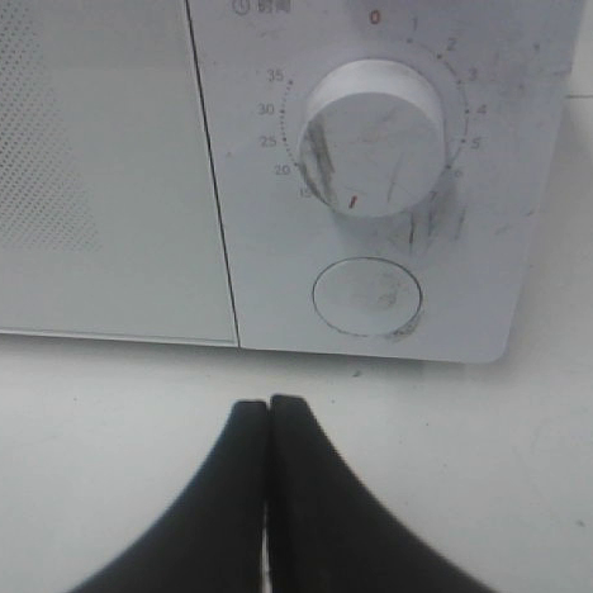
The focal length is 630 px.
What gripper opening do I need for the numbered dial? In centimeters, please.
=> 3.5 centimeters
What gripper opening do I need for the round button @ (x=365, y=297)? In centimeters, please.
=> 3.5 centimeters
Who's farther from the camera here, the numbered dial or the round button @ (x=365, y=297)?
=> The round button
